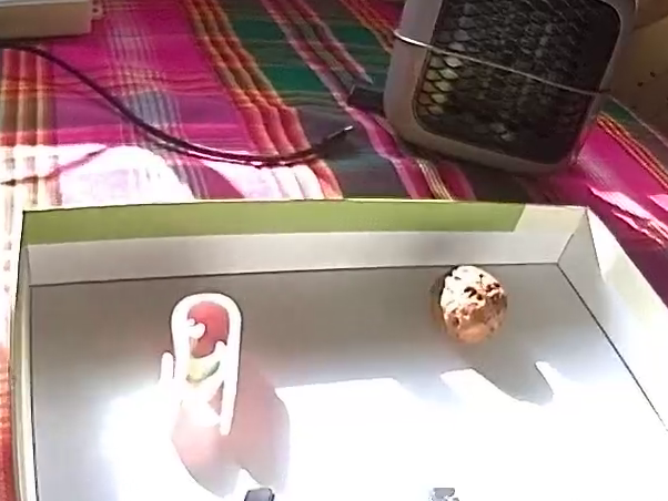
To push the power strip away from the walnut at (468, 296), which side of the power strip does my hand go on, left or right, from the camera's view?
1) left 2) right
2
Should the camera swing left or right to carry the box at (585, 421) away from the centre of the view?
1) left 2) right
1
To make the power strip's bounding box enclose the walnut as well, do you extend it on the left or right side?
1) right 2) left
1
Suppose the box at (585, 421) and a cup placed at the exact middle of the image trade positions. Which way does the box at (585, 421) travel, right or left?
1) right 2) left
2
